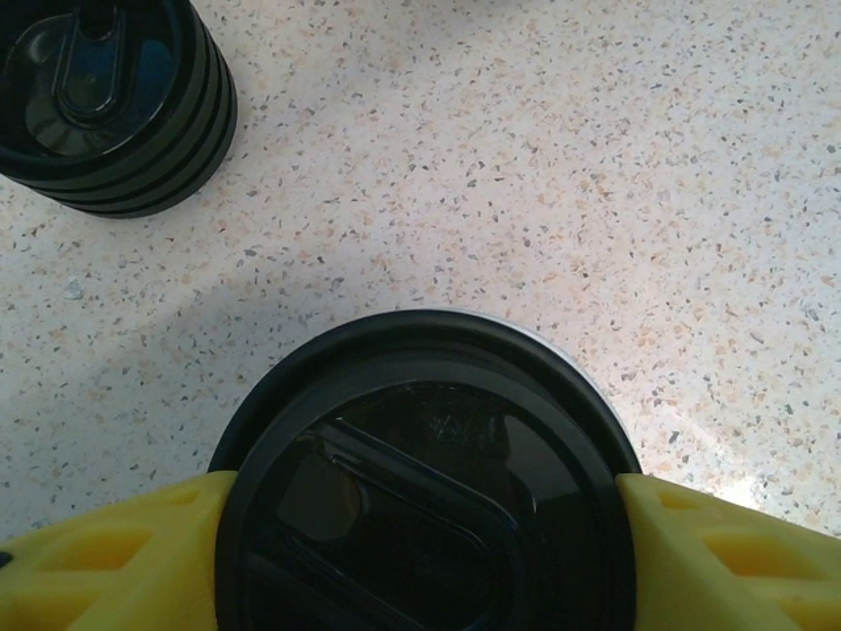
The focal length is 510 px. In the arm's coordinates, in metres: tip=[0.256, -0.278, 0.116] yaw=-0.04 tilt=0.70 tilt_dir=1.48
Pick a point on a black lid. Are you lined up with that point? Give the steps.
Black lid: at (422, 487)
Where the gripper would land, going straight down: (427, 502)
Offset right in the picture ≈ -0.001 m
Offset up in the picture ≈ 0.003 m
Picture right, in the arm's axes = (cos(yaw), sin(yaw)) = (cos(-0.04), sin(-0.04)) = (0.999, -0.040)
Picture up, in the arm's axes = (-sin(yaw), cos(yaw)) = (0.040, 0.999)
Move = offset right * picture right + offset up * picture up = -0.001 * (0.999, -0.040) + 0.003 * (0.040, 0.999) = (-0.001, 0.003) m
Goal = tip + move = (0.256, -0.278) + (-0.001, 0.003) = (0.255, -0.275) m
Length of the move = sqrt((-0.001)^2 + 0.003^2) = 0.003 m
Lined up (within 0.02 m)? 0.003 < 0.02, so yes
